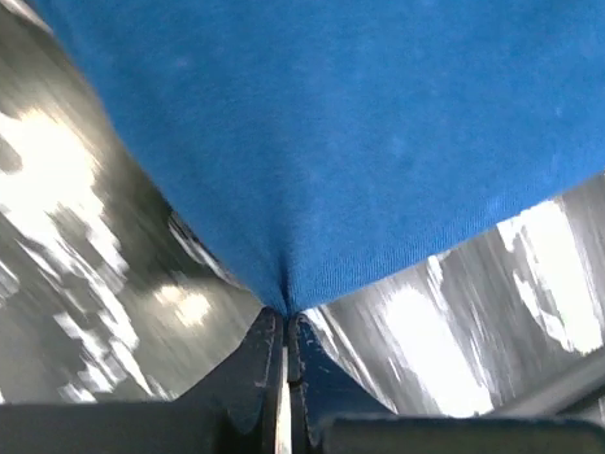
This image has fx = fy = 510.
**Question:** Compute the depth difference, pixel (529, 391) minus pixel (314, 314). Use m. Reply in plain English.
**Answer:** It's 0.041 m farther away.

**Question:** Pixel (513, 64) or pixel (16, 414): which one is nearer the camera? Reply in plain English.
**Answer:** The closer one is pixel (16, 414).

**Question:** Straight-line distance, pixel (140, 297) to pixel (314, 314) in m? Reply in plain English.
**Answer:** Estimated: 0.056 m.

